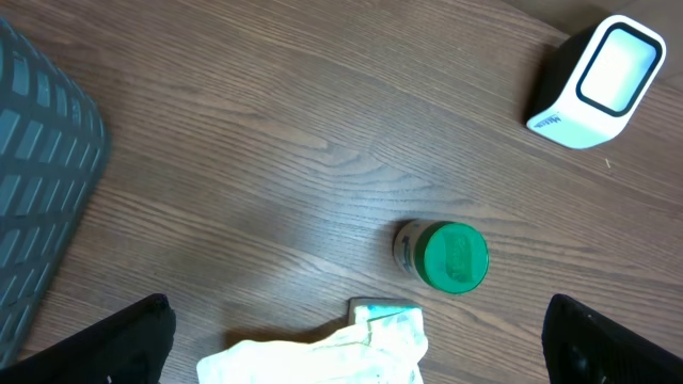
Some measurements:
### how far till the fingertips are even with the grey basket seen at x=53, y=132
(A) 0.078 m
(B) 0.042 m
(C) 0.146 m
(C) 0.146 m

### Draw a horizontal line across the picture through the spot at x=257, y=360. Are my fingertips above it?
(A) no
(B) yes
(B) yes

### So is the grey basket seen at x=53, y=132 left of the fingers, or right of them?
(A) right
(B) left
(B) left

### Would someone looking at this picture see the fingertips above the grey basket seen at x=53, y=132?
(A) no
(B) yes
(A) no

